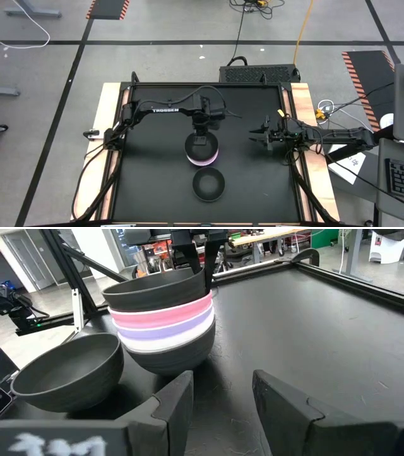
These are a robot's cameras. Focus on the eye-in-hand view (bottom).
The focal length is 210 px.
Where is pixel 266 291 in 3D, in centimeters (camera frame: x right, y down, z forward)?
(17.1, -14.5, 56.1)

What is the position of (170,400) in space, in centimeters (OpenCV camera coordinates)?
(-1.1, 1.9, 6.9)

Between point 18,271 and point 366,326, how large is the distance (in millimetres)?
6548

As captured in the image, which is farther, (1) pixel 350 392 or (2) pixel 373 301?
(2) pixel 373 301

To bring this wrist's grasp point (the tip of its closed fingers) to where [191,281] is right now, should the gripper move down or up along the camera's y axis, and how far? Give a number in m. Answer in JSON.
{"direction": "up", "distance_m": 0.091}

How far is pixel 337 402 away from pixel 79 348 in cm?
40.5

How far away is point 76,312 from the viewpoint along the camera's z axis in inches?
26.04

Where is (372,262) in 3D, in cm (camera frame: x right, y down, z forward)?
(249.1, -121.8, 298.4)

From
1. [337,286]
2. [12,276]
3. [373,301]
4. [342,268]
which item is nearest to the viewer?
[373,301]

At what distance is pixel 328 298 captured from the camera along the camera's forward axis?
44.4 cm

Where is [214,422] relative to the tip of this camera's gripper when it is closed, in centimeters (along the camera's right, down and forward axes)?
(0.2, 7.7, 13.7)

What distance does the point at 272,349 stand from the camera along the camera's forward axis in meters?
0.34

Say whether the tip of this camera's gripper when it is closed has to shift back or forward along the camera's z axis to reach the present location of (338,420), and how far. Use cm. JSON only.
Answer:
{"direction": "back", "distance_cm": 5.2}

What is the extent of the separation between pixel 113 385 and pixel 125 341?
81mm

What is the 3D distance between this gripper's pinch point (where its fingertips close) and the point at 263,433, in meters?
0.15

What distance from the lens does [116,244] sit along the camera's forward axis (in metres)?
5.00

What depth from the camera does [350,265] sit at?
2734mm

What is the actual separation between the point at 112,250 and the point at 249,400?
18.936 feet

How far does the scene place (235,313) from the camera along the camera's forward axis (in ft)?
1.60

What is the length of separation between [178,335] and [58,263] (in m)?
0.62

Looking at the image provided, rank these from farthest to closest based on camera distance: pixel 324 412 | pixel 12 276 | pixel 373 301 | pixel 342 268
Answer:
pixel 12 276, pixel 342 268, pixel 373 301, pixel 324 412

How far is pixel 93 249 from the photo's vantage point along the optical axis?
4.77m

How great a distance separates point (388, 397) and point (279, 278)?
0.49 metres

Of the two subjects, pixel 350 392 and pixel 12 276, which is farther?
pixel 12 276

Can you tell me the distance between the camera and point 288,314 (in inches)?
16.64

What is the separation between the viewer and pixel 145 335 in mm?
251

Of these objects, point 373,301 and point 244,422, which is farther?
point 373,301
